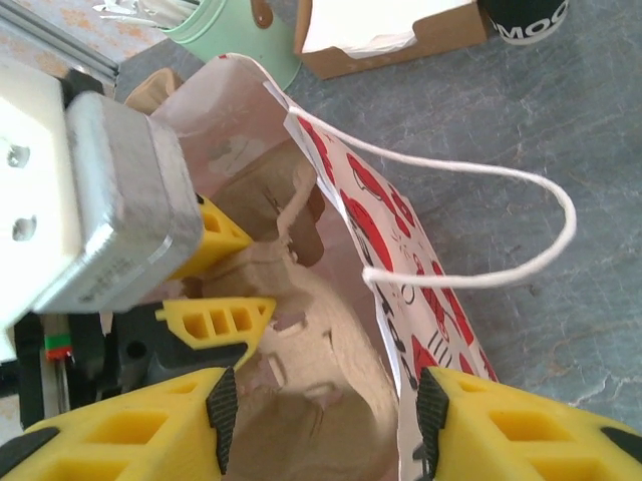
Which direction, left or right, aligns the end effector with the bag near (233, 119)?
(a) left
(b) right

a

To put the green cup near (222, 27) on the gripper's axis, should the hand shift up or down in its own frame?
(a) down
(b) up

b

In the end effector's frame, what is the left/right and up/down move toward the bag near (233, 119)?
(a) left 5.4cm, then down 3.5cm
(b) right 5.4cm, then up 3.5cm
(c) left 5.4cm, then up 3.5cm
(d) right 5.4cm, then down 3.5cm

c

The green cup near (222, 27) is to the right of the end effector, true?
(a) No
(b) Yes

a

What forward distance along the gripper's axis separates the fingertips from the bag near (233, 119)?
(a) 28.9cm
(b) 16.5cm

b

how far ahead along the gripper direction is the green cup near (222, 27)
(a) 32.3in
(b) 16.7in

b

